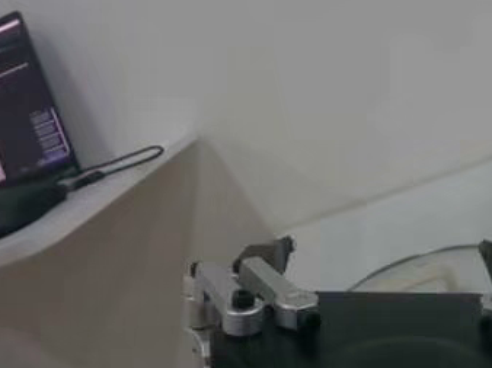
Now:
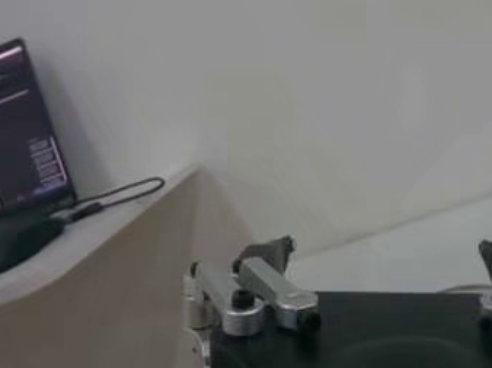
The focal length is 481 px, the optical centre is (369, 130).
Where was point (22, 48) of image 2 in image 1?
[20, 21]
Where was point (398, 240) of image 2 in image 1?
[394, 206]
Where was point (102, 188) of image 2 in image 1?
[103, 157]
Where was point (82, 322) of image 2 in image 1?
[90, 289]
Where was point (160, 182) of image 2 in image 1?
[160, 150]
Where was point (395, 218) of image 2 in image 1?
[392, 185]
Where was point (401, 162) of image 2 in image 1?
[397, 129]
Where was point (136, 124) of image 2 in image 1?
[135, 95]
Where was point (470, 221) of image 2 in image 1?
[465, 186]
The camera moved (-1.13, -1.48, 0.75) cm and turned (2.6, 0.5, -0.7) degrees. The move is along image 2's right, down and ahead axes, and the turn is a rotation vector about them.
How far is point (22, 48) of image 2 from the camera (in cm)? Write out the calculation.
Match in image 1: (20, 21)
Lens distortion: small
Without the rotation = (20, 21) rotated by (-2.6, -0.5, 0.7) degrees = (18, 39)
Shift in y = 39 - 48 = -9 px, too small to triangulate
Estimated depth ≈ 71.2 cm
